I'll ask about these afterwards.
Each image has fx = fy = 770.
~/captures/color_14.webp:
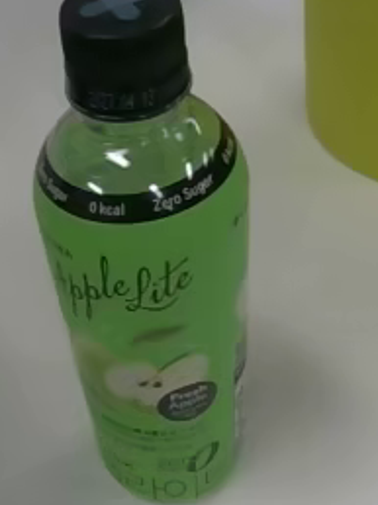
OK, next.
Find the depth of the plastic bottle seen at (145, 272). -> 21.0 cm
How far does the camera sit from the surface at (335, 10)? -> 40.1 cm
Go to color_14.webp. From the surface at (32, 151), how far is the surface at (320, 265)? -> 19.5 cm
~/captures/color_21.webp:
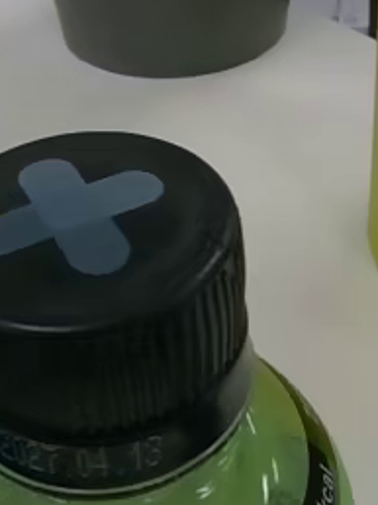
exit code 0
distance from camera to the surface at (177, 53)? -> 49.0 cm
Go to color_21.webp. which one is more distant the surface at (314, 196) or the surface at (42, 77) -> the surface at (42, 77)
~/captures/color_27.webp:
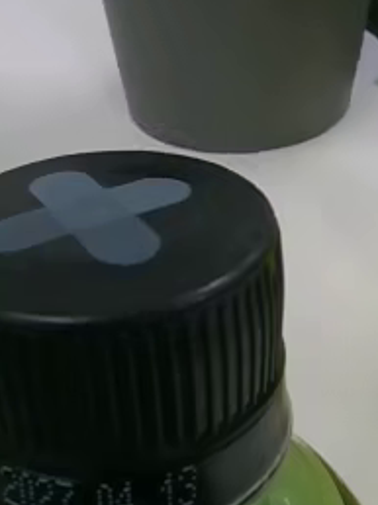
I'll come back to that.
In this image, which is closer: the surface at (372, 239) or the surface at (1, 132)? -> the surface at (372, 239)
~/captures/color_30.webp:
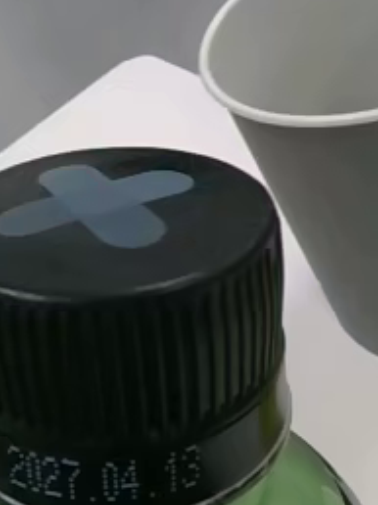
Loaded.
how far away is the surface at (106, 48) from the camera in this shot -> 198.3 cm
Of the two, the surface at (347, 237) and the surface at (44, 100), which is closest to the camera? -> the surface at (347, 237)
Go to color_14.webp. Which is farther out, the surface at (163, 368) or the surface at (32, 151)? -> the surface at (32, 151)
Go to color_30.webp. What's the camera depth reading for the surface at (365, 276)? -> 46.9 cm
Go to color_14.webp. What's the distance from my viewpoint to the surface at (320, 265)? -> 40.6 cm
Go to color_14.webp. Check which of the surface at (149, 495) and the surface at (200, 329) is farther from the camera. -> the surface at (149, 495)
